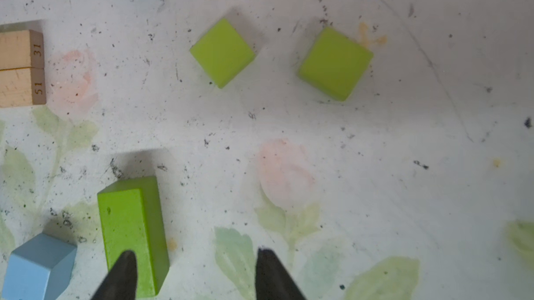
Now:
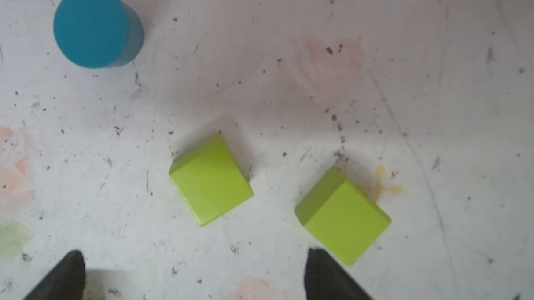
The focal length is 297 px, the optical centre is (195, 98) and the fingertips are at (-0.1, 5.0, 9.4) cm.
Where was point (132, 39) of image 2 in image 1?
out of view
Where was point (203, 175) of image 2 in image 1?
[213, 44]
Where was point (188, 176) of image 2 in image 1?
[202, 49]
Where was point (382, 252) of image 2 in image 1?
[381, 97]
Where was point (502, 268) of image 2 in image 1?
[503, 95]
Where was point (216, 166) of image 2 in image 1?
[223, 36]
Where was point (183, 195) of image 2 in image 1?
[202, 63]
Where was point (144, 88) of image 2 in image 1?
[166, 2]
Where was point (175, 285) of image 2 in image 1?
[208, 154]
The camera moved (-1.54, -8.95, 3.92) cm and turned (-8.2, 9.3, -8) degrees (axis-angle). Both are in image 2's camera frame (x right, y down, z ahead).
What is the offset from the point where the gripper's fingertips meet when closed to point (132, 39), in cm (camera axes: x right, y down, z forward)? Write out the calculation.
Match in image 1: out of view, so can't triangulate
Estimated depth ≈ 12.6 cm
Right of the camera ≈ -2.7 cm
Down from the camera ≈ -2.3 cm
From the fingertips = (right, down, depth) - fingertips = (-2.7, -2.3, 12.6) - (-0.1, 5.0, 9.4) = (-2.6, -7.3, 3.2) cm
Between the fingers? no
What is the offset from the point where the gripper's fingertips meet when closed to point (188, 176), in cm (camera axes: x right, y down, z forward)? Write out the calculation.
Match in image 1: (202, 49)
Lens distortion: small
With the camera's turn undone = (202, 49) rotated by (8.2, -9.3, 8) degrees = (163, 2)
Disparity in y = 2 - 176 = -174 px
Pixels from centre = 2 - 98 = -96 px
Depth = (focal length · move down - pixels from centre · move ahead) / disparity = (297 · (-8.95) - (-96) · 3.92) / (-174) = (-2658.15 - (-376.32)) / (-174) = -2281.83 / (-174) = 13.1 cm
Right of the camera ≈ -0.3 cm
Down from the camera ≈ 3.2 cm
From the fingertips = (right, down, depth) - fingertips = (-0.3, 3.2, 13.1) - (-0.1, 5.0, 9.4) = (-0.2, -1.8, 3.7) cm
Between the fingers? no
